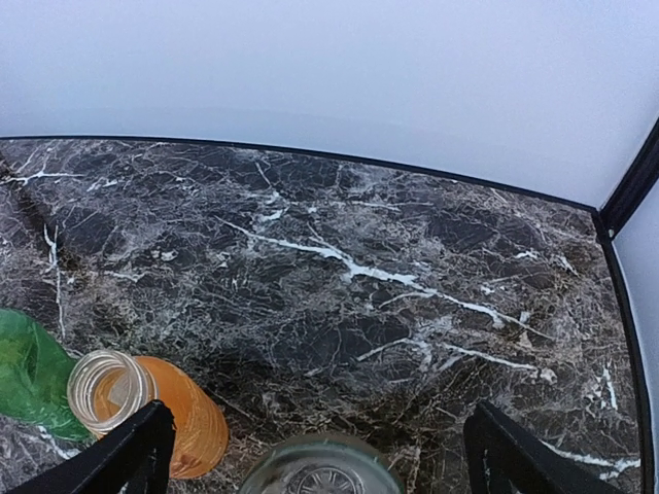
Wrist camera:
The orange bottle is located ninety-nine millimetres from the end effector's fingertips.
